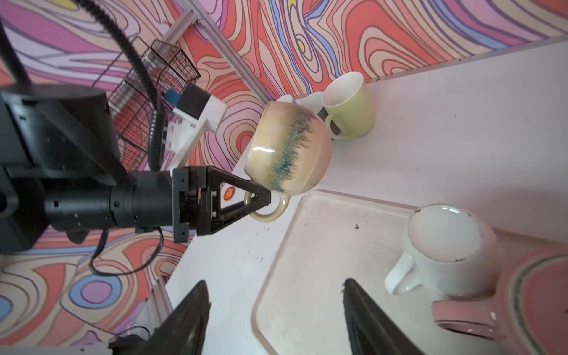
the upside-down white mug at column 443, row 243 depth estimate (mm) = 171
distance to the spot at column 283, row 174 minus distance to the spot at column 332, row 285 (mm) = -105
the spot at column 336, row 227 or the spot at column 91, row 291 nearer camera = spot at column 336, row 227
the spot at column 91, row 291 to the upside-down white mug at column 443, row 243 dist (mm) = 808
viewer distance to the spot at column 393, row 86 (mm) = 440
